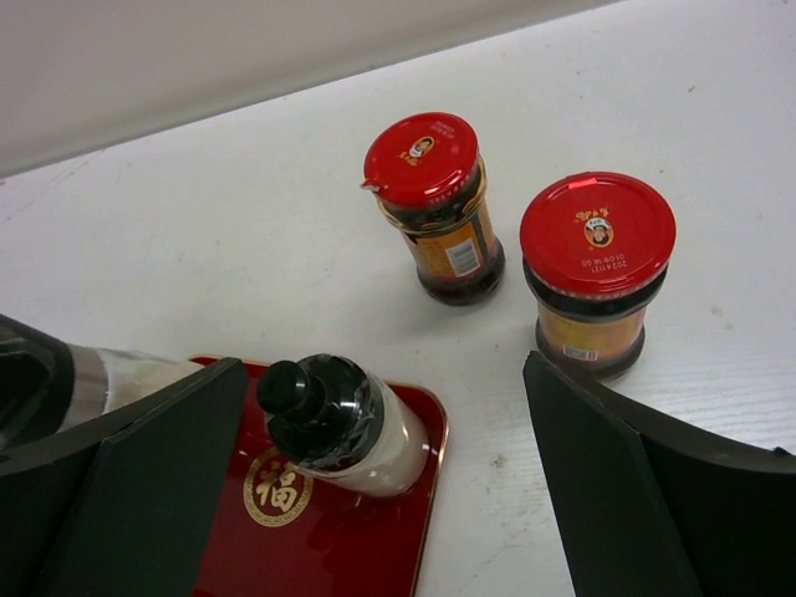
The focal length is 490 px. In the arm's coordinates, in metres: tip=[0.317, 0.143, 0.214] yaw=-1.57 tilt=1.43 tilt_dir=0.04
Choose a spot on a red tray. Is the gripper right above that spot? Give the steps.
Red tray: pixel (321, 540)
Going straight down, the gripper lands at: (492, 485)
Error right in the image ≈ -0.115 m
Error up in the image ≈ -0.027 m
Image right, in the arm's axes = (cos(yaw), sin(yaw)) = (cos(-1.57), sin(-1.57)) = (0.001, -1.000)
Image up, in the arm's axes = (-sin(yaw), cos(yaw)) = (1.000, 0.001)
Move = error right · image right + error up · image up = -0.115 · (0.001, -1.000) + (-0.027) · (1.000, 0.001) = (-0.027, 0.115) m
New position = tip + move = (0.317, 0.143) + (-0.027, 0.115) = (0.290, 0.258) m
Distance to move = √((-0.027)² + 0.115²) = 0.118 m
Lined up (within 0.02 m)? 0.118 ≥ 0.02, so no
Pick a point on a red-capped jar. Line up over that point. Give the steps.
Red-capped jar: pixel (598, 230)
Going straight down, the gripper lands at: (492, 485)
Error right in the image ≈ 0.080 m
Error up in the image ≈ 0.077 m
Image right, in the arm's axes = (cos(yaw), sin(yaw)) = (cos(-1.57), sin(-1.57)) = (0.001, -1.000)
Image up, in the arm's axes = (-sin(yaw), cos(yaw)) = (1.000, 0.001)
Move = error right · image right + error up · image up = 0.080 · (0.001, -1.000) + 0.077 · (1.000, 0.001) = (0.077, -0.080) m
New position = tip + move = (0.317, 0.143) + (0.077, -0.080) = (0.394, 0.063) m
Distance to move = √(0.077² + (-0.080)²) = 0.111 m
Lined up before the move (within 0.02 m)? 0.111 ≥ 0.02, so no
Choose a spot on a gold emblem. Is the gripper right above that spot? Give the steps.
Gold emblem: pixel (277, 491)
Going straight down, the gripper lands at: (492, 485)
Error right in the image ≈ -0.150 m
Error up in the image ≈ 0.005 m
Image right, in the arm's axes = (cos(yaw), sin(yaw)) = (cos(-1.57), sin(-1.57)) = (0.001, -1.000)
Image up, in the arm's axes = (-sin(yaw), cos(yaw)) = (1.000, 0.001)
Move = error right · image right + error up · image up = -0.150 · (0.001, -1.000) + 0.005 · (1.000, 0.001) = (0.005, 0.150) m
New position = tip + move = (0.317, 0.143) + (0.005, 0.150) = (0.322, 0.293) m
Distance to move = √(0.005² + 0.150²) = 0.150 m
Lined up (within 0.02 m)? 0.150 ≥ 0.02, so no
